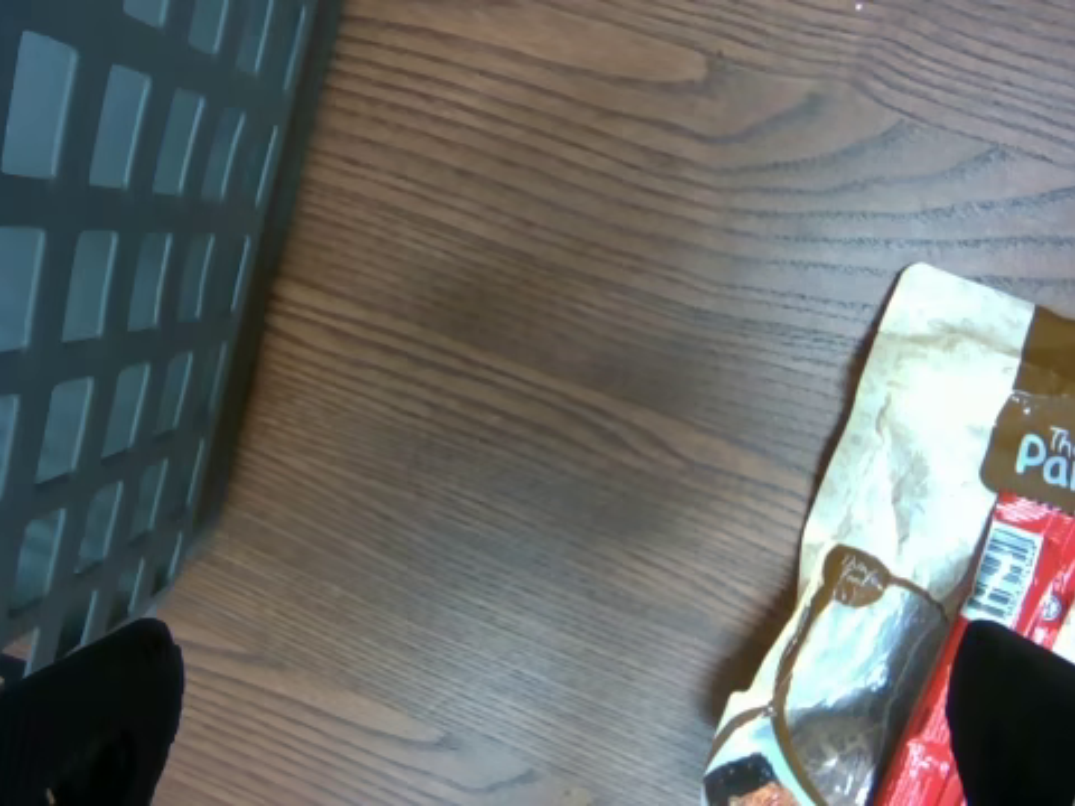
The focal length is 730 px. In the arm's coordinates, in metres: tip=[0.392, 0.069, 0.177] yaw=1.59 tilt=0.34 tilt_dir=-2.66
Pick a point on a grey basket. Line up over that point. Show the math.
Grey basket: pixel (66, 171)
Going straight down, the gripper lands at: (626, 425)
Gap right in the image ≈ -0.105 m
Gap up in the image ≈ 0.071 m
Image right, in the arm's axes = (cos(yaw), sin(yaw)) = (cos(1.59), sin(1.59)) = (-0.019, 1.000)
Image up, in the arm's axes = (-sin(yaw), cos(yaw)) = (-1.000, -0.019)
Move = gap right × image right + gap up × image up = -0.105 × (-0.019, 1.000) + 0.071 × (-1.000, -0.019) = (-0.069, -0.106) m
New position = tip + move = (0.392, 0.069) + (-0.069, -0.106) = (0.323, -0.037) m
Length of the move = √((-0.069)² + (-0.106)²) = 0.126 m
Lined up already (within 0.02 m)? 0.126 ≥ 0.02, so no
